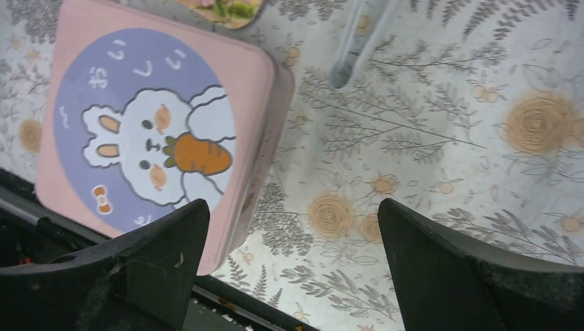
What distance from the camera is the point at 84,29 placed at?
0.753 feet

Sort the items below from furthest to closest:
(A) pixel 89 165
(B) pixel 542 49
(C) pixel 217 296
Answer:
1. (C) pixel 217 296
2. (A) pixel 89 165
3. (B) pixel 542 49

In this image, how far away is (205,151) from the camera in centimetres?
22.1

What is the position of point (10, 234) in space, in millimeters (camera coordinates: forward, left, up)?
(350, 337, -77)

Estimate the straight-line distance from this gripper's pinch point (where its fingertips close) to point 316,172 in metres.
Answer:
0.117

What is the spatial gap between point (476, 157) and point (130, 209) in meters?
0.279

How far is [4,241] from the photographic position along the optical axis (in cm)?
34.3

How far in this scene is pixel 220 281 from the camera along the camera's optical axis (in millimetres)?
315

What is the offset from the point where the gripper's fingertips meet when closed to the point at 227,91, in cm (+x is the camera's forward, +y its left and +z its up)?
(6.2, 4.7, 7.3)

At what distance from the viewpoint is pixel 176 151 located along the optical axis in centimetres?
22.6

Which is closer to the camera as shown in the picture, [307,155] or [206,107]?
[206,107]

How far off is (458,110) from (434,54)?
0.047 metres

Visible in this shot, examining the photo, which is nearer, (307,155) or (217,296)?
(307,155)

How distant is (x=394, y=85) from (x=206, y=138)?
15.4cm

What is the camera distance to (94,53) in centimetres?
23.2

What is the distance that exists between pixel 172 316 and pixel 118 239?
0.035 m

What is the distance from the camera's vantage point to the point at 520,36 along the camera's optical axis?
213 millimetres

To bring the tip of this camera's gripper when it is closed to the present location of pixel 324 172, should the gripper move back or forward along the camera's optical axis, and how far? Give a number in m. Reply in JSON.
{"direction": "forward", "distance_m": 0.112}

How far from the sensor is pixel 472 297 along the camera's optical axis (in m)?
0.070

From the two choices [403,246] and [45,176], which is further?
[45,176]

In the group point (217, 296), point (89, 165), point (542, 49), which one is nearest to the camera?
point (542, 49)

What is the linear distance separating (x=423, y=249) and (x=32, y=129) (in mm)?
435

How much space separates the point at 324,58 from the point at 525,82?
152 mm

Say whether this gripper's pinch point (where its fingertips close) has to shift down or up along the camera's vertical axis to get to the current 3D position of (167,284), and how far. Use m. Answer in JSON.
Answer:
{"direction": "down", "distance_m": 0.021}

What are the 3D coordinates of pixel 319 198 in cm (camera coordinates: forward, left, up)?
(26.5, -2.2, -2.6)

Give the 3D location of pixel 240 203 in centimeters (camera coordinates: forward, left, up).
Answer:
(22.5, 4.1, -2.6)

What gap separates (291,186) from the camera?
271 mm
